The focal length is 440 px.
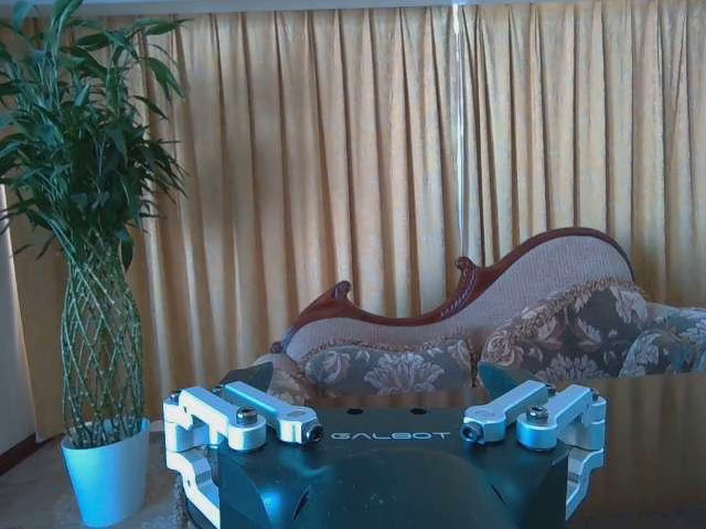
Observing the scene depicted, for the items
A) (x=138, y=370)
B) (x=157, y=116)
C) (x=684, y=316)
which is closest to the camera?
(x=684, y=316)

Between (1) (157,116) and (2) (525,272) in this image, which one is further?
(1) (157,116)

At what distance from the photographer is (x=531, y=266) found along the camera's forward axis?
6.491 feet

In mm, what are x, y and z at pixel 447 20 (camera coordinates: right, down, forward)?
(521, -1409, 2421)

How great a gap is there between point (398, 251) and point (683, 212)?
1.756 metres

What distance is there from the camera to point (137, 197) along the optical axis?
1701 millimetres

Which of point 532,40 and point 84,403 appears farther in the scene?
point 532,40

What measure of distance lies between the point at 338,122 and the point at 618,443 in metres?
2.189

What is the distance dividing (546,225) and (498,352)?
3.788 ft

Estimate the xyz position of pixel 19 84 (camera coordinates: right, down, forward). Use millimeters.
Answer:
(-1213, -676, 1559)

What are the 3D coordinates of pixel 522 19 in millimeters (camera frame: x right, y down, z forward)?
(966, -1452, 2480)

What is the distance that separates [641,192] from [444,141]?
1.255 m

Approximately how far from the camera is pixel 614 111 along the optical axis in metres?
2.538

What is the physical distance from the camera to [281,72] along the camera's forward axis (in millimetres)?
2403

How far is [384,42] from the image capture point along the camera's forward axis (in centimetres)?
242.2

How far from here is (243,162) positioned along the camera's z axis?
243.2cm

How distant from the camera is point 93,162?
1657mm

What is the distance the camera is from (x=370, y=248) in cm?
249.0

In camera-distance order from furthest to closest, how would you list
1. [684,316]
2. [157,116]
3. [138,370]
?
[157,116] → [138,370] → [684,316]

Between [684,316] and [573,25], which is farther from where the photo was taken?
[573,25]

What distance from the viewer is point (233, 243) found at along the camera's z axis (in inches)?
97.34

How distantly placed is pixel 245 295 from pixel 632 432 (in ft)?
7.100

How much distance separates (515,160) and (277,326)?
5.584ft
